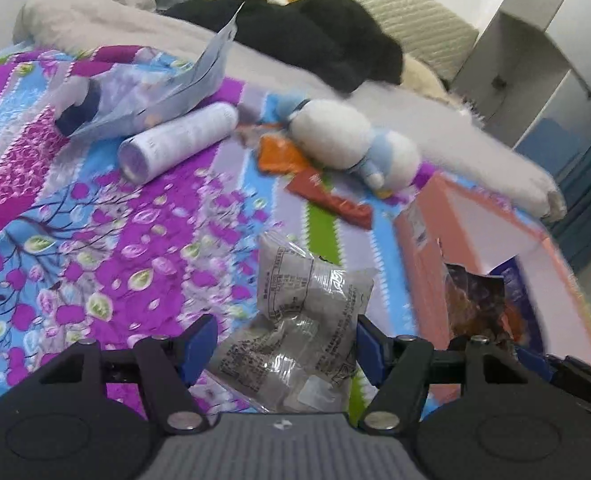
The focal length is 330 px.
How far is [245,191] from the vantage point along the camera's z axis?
436 mm

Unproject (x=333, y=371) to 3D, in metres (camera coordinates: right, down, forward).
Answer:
(0.017, 0.057, 0.137)

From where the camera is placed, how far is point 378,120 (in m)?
0.694

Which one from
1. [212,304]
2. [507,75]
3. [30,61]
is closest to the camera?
[212,304]

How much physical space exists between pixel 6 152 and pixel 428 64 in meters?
2.132

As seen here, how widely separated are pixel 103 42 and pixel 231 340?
637mm

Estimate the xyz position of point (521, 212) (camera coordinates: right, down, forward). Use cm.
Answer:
(73.3, -8.9, 90.3)

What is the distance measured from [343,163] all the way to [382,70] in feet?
1.853

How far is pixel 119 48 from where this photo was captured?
0.470 meters

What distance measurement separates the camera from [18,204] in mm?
260

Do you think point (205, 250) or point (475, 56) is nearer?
point (205, 250)

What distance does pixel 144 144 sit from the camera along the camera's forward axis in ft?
1.116

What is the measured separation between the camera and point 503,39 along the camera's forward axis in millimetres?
1612

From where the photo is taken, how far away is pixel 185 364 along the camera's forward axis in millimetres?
95

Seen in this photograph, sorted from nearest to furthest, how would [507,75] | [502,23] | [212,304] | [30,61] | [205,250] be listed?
[212,304] < [205,250] < [30,61] < [502,23] < [507,75]

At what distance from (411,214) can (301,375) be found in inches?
16.04

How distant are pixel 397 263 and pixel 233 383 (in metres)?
0.369

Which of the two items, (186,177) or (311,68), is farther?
(311,68)

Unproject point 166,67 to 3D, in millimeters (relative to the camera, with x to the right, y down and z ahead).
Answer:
(-221, -300, 492)

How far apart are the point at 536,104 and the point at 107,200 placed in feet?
7.583

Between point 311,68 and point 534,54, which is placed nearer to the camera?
point 311,68

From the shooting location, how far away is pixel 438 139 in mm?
777

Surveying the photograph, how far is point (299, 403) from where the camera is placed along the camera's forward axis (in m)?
0.130
